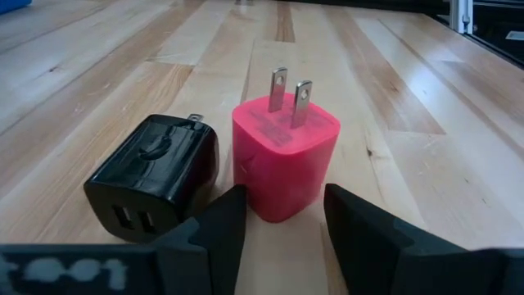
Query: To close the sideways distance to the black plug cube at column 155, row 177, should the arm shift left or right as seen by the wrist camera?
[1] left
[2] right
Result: [1] left
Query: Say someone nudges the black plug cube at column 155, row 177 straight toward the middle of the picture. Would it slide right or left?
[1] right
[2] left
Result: [1] right
